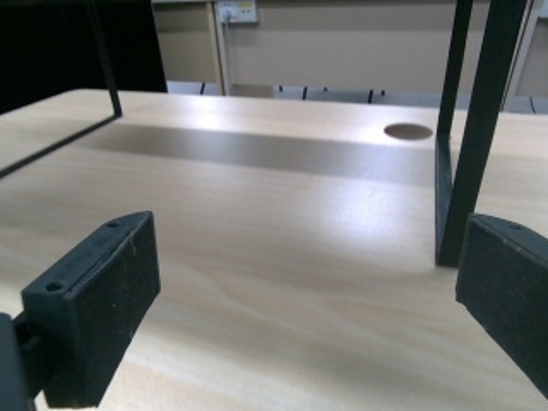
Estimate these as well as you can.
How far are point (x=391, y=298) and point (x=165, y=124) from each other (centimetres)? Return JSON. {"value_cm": 30}
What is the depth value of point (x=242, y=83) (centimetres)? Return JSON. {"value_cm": 164}
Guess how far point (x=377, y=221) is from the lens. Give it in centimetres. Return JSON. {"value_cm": 22}
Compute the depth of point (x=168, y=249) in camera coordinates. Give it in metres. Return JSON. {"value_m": 0.21}
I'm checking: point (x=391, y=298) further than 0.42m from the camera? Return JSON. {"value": false}
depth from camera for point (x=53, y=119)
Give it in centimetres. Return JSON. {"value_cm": 42}
